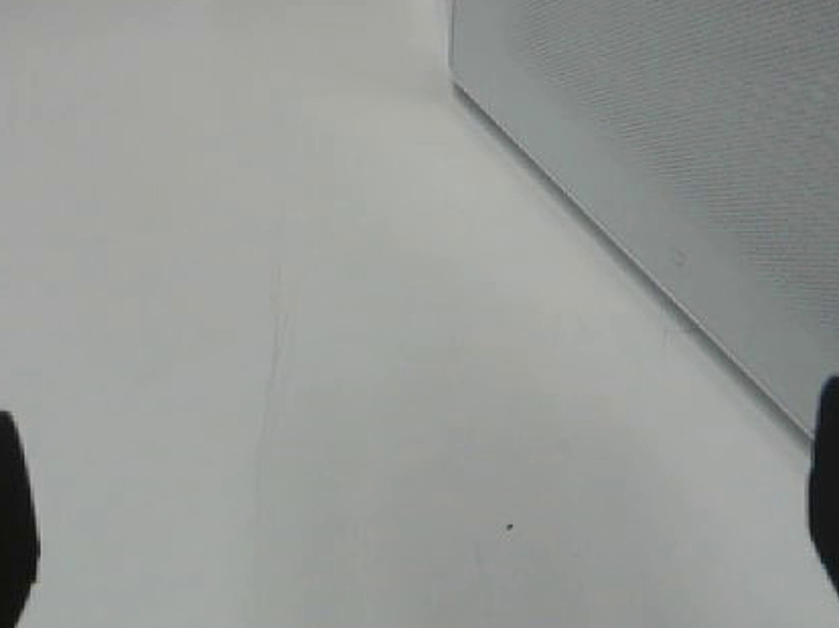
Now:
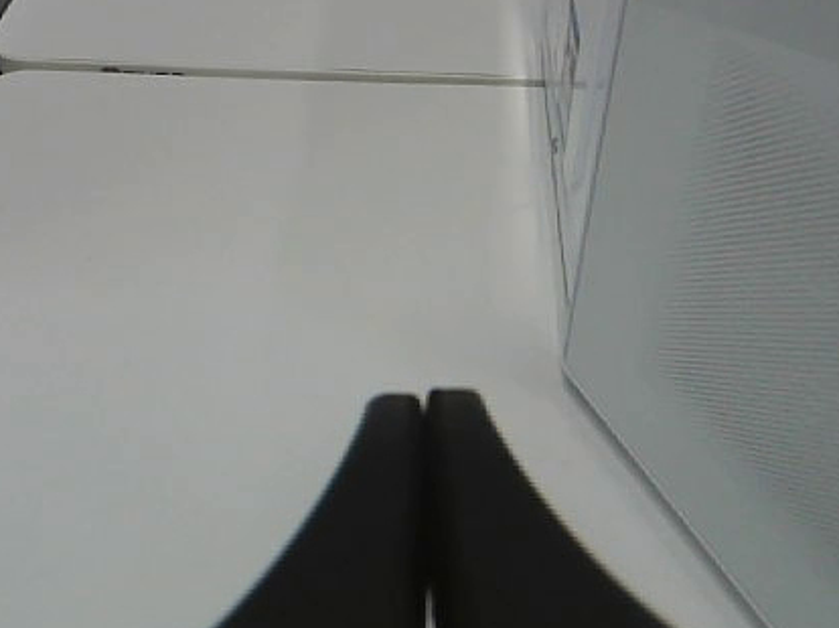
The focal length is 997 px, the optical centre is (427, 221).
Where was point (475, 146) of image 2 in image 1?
out of view
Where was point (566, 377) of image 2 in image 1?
[454, 85]
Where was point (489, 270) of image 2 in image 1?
[393, 18]
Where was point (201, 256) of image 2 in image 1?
[147, 17]
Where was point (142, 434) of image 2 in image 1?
[110, 143]
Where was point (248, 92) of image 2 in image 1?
out of view
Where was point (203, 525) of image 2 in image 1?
[166, 200]
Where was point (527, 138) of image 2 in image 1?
out of view
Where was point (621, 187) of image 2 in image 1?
out of view
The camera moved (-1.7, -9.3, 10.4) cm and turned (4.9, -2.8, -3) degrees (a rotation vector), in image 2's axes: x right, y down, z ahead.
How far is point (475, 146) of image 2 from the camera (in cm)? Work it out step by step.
In image 1: out of view, so can't triangulate
Depth ≈ 56.5 cm
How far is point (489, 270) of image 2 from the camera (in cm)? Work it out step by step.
In image 1: (393, 18)
Lens distortion: small
Without the rotation = (393, 18) rotated by (-4.9, 2.8, 3) degrees = (450, 105)
Disparity in y = 105 − 270 = -165 px
Pixels from centre = 105 − 221 = -116 px
Depth = (focal length × move down − pixels from centre × move ahead) / disparity = (997 × (-9.3) − (-116) × 10.4) / (-165) = (-9272.1 − (-1206.4)) / (-165) = -8065.7 / (-165) = 48.9 cm
